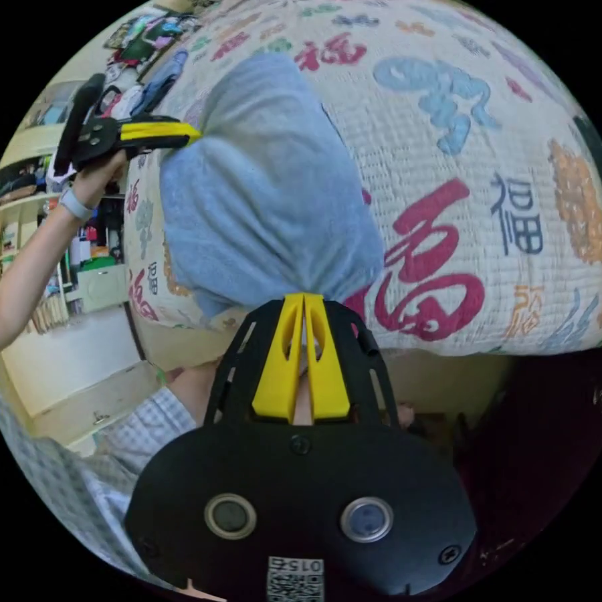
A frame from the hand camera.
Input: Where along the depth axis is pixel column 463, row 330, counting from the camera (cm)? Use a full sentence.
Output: The range from the camera to pixel column 463, row 330 is 14 centimeters.
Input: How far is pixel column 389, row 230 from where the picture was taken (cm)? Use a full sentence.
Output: Pixel column 389, row 230 sits 15 centimeters from the camera.
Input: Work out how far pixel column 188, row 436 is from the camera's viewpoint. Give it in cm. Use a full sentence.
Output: The distance from the camera to pixel column 188, row 436 is 4 centimeters.
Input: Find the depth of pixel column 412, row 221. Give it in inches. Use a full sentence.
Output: Relative to the camera, pixel column 412, row 221 sits at a depth of 6 inches.
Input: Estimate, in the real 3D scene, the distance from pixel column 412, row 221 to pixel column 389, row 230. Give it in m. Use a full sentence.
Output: The real-world distance between pixel column 412, row 221 and pixel column 389, row 230 is approximately 0.02 meters.
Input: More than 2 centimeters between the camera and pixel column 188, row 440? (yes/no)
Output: Yes
